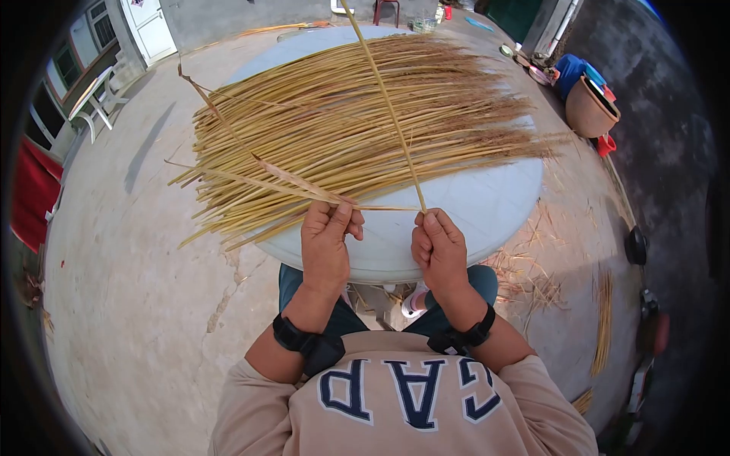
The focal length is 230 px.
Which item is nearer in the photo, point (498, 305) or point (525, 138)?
point (525, 138)

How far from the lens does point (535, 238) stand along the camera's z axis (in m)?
1.148

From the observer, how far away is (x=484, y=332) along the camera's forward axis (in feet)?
0.921

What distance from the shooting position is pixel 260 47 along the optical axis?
5.076ft

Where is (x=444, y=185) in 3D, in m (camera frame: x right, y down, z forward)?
(0.137, -0.069, 0.393)

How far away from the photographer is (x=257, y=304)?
0.898 meters

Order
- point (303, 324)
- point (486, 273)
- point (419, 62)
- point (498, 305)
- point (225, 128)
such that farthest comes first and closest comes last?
1. point (498, 305)
2. point (486, 273)
3. point (419, 62)
4. point (225, 128)
5. point (303, 324)

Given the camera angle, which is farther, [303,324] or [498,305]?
[498,305]

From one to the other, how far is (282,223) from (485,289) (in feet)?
1.820

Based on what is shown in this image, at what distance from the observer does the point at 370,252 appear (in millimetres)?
348

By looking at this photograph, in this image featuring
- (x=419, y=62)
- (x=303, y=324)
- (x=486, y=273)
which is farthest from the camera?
(x=486, y=273)

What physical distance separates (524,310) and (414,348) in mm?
1022

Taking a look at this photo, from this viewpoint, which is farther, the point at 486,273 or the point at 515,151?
the point at 486,273

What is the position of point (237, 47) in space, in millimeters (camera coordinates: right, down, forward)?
(-1283, -1763, 1545)

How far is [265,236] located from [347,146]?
19.9 cm

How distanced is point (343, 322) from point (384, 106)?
0.468 meters

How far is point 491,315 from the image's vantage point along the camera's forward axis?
288 millimetres

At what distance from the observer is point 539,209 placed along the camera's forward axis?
4.022ft

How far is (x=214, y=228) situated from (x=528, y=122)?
2.509ft

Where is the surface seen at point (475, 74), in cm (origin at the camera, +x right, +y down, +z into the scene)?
(32.1, -44.4, 52.6)

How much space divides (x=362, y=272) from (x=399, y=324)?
72.0 cm

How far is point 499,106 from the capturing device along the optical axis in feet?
1.483

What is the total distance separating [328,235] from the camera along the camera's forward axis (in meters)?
0.254
